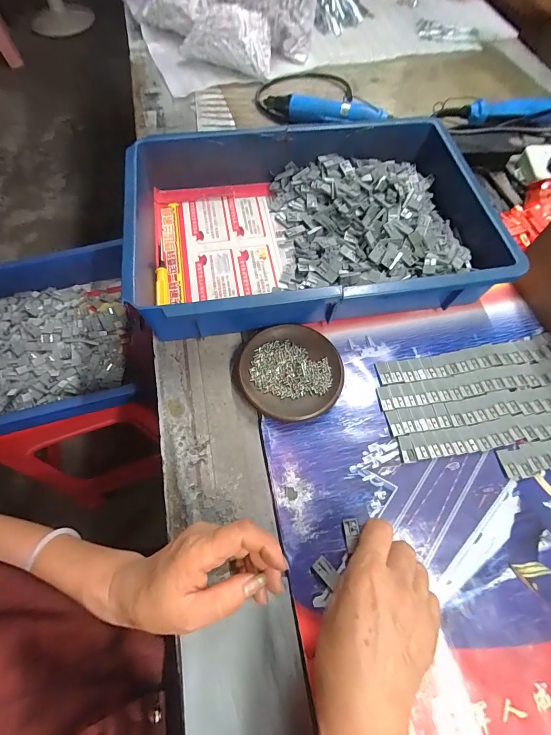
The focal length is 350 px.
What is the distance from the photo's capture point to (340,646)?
0.22 metres

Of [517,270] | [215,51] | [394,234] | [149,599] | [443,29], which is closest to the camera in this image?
[149,599]

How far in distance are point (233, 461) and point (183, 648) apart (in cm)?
15.3

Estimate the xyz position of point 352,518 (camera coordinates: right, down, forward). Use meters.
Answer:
(0.073, 0.143, 0.330)

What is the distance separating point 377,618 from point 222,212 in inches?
19.09

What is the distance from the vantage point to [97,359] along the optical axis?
563 mm

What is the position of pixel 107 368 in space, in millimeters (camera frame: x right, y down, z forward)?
(-271, 1, 561)

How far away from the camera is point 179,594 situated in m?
0.24

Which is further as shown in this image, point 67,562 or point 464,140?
point 464,140

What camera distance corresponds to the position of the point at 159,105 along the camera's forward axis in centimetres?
59.7

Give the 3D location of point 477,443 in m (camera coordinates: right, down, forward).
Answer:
(0.213, 0.079, 0.366)

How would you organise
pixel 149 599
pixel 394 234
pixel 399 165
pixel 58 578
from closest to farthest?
1. pixel 149 599
2. pixel 58 578
3. pixel 394 234
4. pixel 399 165

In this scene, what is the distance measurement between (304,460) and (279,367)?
104 millimetres

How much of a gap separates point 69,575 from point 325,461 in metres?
0.24

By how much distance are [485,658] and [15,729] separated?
33.3 cm

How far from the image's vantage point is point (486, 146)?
547mm

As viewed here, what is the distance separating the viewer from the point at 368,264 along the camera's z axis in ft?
1.45

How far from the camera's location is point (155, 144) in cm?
44.3

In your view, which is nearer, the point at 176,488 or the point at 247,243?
the point at 176,488

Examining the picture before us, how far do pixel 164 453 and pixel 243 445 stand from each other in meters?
0.08

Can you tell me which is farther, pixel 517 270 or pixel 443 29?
pixel 443 29

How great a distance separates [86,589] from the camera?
27.2cm

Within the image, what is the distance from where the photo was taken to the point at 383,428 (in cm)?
37.0
